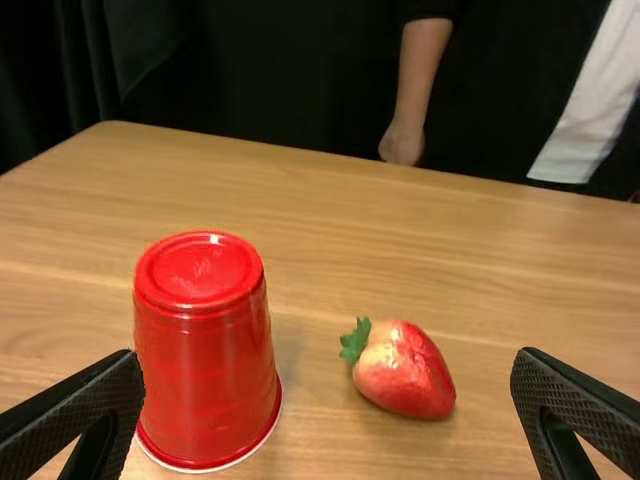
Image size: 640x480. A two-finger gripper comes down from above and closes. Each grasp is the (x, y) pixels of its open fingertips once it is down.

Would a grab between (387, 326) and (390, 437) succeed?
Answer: Yes

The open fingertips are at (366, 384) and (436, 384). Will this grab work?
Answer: No

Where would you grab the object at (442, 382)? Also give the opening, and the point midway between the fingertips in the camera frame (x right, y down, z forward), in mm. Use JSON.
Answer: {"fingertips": [[331, 366], [462, 397]], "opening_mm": 90, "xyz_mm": [49, 97, 263]}

